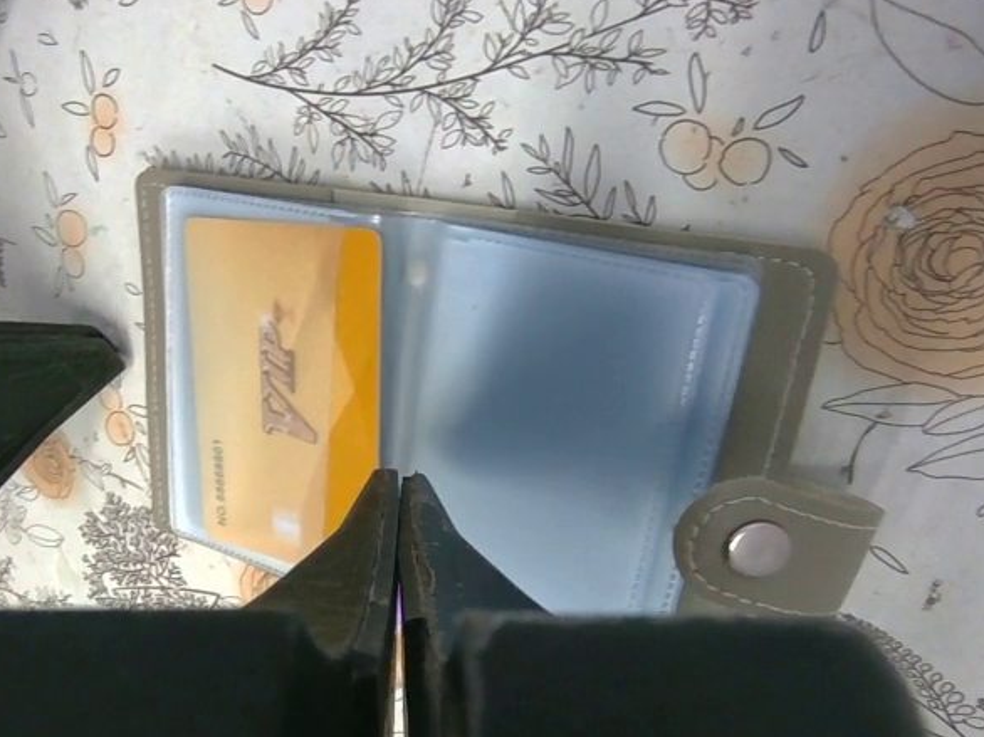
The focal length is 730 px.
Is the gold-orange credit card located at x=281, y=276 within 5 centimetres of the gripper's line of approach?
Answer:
yes
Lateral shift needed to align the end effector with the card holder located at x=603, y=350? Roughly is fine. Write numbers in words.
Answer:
right four centimetres
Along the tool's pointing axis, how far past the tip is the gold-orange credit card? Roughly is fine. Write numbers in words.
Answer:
five centimetres
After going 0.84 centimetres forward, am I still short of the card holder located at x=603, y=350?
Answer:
yes
